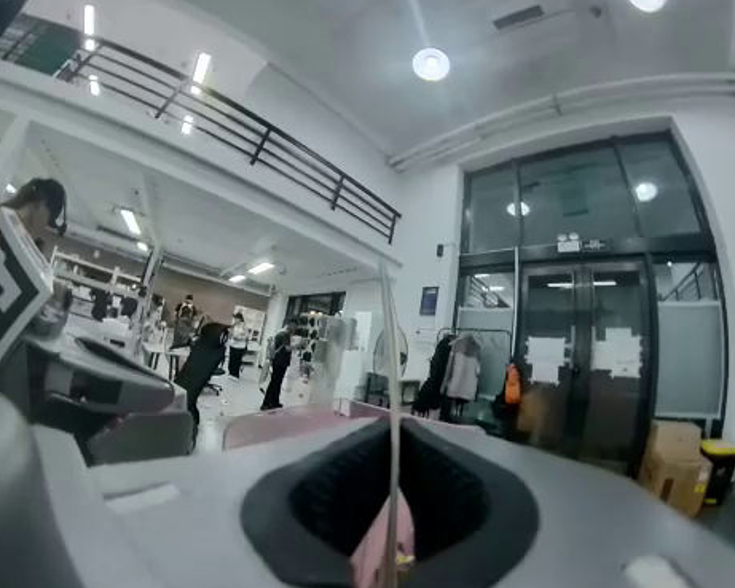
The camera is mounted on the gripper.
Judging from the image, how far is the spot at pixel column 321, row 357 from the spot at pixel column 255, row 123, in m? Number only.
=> 3.837
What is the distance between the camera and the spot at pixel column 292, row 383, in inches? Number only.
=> 195.9
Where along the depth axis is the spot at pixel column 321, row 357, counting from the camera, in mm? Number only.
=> 4337
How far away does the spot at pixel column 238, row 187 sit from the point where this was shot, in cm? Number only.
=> 254.3
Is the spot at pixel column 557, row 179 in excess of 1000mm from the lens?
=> Yes
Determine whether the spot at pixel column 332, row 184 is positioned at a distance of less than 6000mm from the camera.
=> Yes
